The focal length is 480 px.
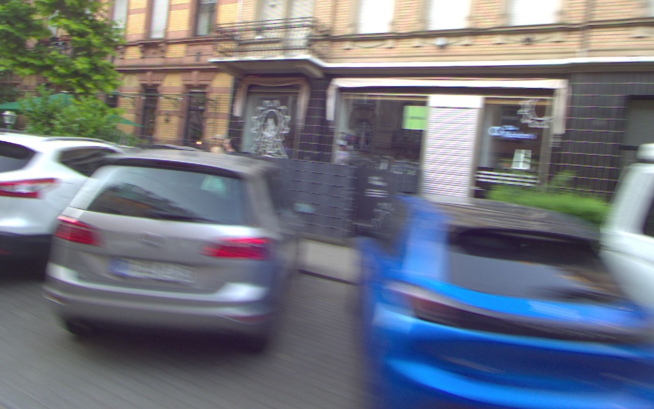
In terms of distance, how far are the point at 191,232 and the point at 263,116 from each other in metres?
11.9

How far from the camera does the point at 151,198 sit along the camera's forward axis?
11.7 feet

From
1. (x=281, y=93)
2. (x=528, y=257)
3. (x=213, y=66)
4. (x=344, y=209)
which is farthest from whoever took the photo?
(x=213, y=66)

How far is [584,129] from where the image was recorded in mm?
10323

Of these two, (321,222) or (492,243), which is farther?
(321,222)

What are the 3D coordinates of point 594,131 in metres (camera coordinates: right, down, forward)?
(5.78, -1.51, 10.19)

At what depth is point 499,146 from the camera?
13367 mm

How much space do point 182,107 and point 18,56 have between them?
16.2 ft

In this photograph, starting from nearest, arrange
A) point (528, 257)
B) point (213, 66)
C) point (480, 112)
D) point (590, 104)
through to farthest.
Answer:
point (528, 257) → point (590, 104) → point (480, 112) → point (213, 66)

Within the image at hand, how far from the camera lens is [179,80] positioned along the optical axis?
17.2 metres

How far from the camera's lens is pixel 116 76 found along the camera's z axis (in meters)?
16.0

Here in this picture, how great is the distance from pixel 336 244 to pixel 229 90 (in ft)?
27.5

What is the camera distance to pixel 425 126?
493 inches

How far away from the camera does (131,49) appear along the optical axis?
61.0 feet

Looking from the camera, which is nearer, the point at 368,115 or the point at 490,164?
the point at 490,164

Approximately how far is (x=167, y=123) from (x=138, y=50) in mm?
3281

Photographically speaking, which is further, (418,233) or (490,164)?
(490,164)

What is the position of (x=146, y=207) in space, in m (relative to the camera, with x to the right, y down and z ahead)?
(-1.28, 0.02, 3.45)

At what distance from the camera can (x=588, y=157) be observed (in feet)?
33.7

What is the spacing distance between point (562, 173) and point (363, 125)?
7273 mm

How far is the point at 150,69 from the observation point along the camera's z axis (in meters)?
17.8

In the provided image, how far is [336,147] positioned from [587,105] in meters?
6.42

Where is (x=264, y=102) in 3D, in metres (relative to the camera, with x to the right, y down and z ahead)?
(-1.91, -3.04, 14.83)
